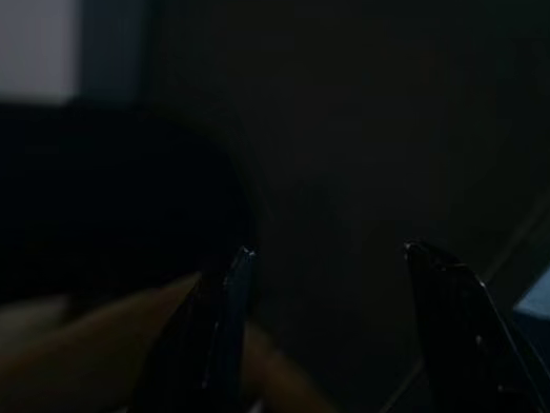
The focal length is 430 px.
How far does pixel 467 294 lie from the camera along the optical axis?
8.0 cm

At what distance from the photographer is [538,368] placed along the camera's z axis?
0.07 meters

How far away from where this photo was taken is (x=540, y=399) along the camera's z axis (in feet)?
0.20

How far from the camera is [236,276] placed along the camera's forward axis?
91mm

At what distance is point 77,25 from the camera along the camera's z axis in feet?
1.34
